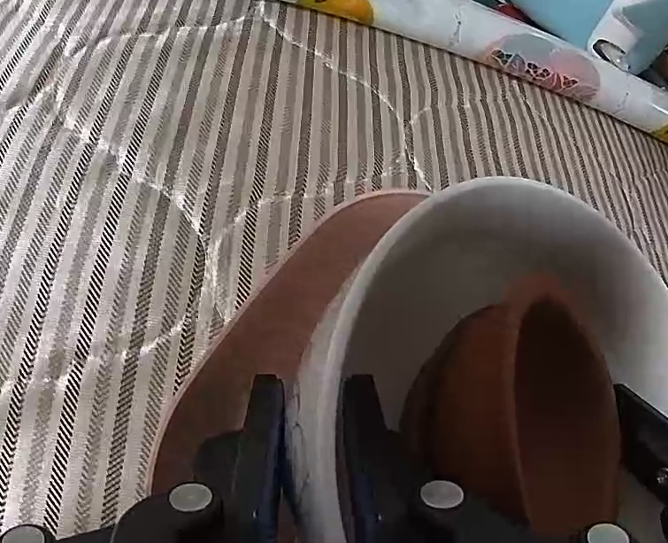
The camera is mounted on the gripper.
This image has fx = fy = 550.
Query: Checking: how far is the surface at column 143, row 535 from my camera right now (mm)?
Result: Somewhere near 68 millimeters.
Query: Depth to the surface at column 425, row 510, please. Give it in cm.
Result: It's roughly 7.5 centimeters from the lens.
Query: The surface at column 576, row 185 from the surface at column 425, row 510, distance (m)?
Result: approx 0.235 meters
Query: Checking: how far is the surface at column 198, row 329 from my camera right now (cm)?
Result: The camera is 16.3 centimeters from the surface at column 198, row 329.
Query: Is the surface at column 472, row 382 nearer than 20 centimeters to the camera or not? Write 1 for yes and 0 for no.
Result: 1
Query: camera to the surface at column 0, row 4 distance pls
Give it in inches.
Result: Looks like 7.6 inches.
